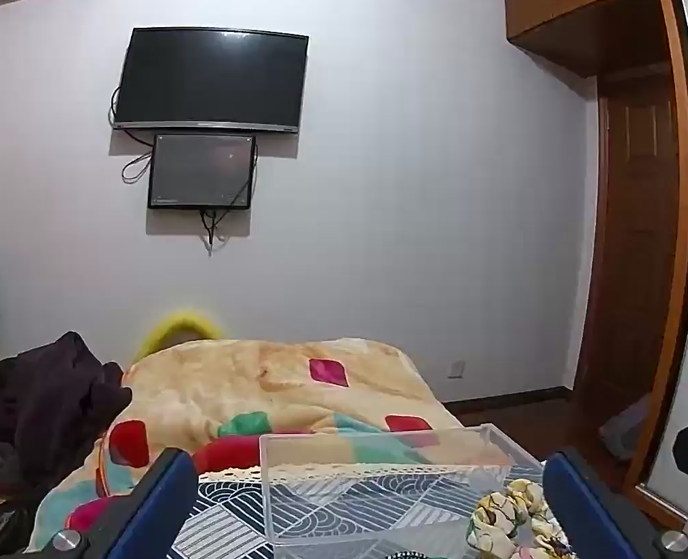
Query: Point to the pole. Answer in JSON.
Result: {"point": null}
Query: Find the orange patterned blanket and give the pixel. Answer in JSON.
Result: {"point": [270, 391]}
